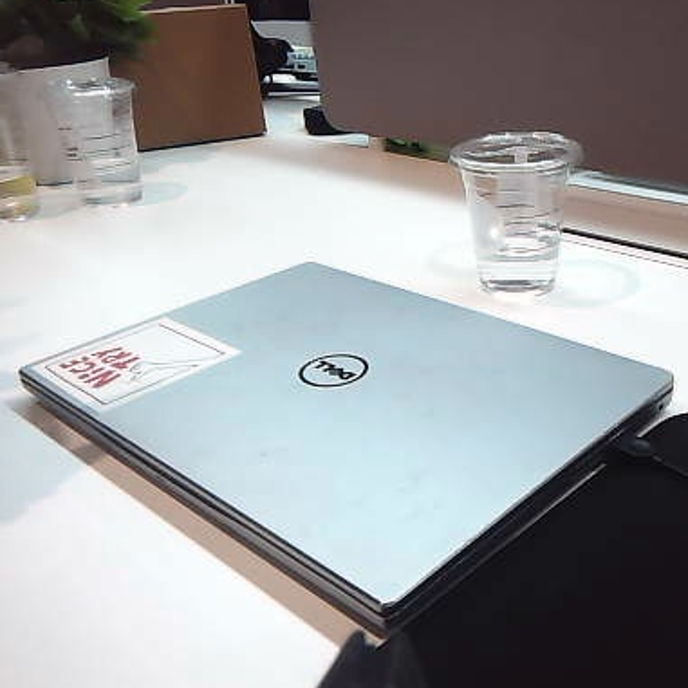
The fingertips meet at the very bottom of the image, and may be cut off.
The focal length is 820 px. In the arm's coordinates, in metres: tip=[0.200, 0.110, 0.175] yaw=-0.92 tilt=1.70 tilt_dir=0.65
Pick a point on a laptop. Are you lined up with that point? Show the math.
Laptop: at (369, 430)
Where the gripper would land, going straight down: below the picture
Offset right in the picture ≈ -0.044 m
Offset up in the picture ≈ 0.295 m
Picture right, in the arm's axes = (cos(yaw), sin(yaw)) = (cos(-0.92), sin(-0.92)) = (0.606, -0.796)
Picture up, in the arm's axes = (-sin(yaw), cos(yaw)) = (0.796, 0.606)
Move = offset right × picture right + offset up × picture up = -0.044 × (0.606, -0.796) + 0.295 × (0.796, 0.606) = (0.208, 0.214) m
Goal = tip + move = (0.200, 0.110) + (0.208, 0.214) = (0.408, 0.324) m
Distance to move = √(0.208² + 0.214²) = 0.298 m
Lined up (within 0.02 m)? 0.298 ≥ 0.02, so no
